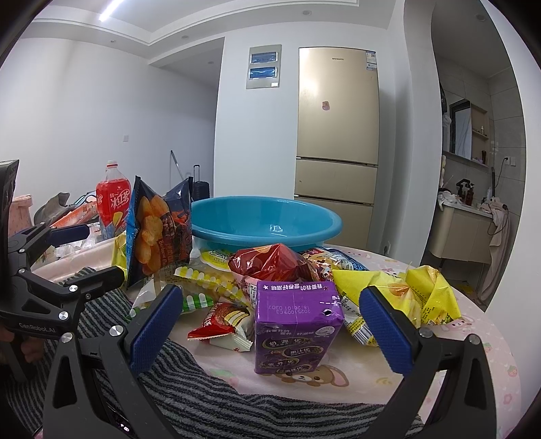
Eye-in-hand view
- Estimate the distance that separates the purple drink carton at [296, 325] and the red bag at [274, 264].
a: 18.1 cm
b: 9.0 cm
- b: 9.0 cm
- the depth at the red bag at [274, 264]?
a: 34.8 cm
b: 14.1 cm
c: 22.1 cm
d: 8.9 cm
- c: 22.1 cm
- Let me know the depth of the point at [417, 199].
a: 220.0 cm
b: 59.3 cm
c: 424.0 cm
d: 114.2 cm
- d: 114.2 cm
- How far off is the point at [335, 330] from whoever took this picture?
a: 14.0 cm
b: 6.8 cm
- a: 14.0 cm
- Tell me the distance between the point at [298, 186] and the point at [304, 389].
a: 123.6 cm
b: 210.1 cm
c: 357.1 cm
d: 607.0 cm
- a: 123.6 cm
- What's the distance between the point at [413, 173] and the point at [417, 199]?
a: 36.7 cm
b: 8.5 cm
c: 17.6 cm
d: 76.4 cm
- c: 17.6 cm
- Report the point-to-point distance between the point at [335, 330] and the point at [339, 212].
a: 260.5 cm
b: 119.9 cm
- b: 119.9 cm
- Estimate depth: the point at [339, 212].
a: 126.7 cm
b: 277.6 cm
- a: 126.7 cm
